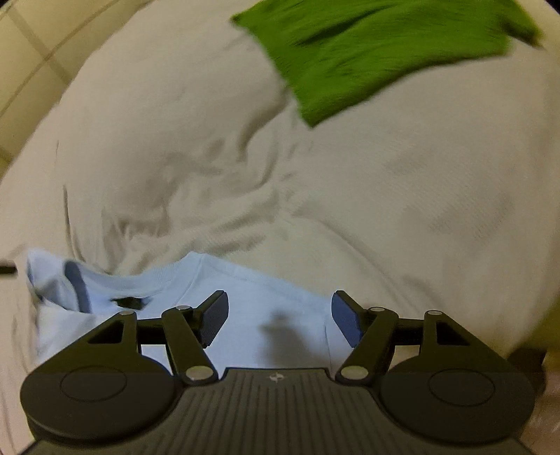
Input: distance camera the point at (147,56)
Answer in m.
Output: Its depth is about 0.345 metres.
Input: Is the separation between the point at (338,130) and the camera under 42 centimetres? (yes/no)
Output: Yes.
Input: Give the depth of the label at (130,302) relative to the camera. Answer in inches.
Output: Somewhere near 10.3 inches.
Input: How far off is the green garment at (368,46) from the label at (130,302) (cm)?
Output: 39.8 centimetres or so.
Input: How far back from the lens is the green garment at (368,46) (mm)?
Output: The depth is 219 millimetres.
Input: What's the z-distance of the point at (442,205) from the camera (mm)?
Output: Approximately 176 millimetres.
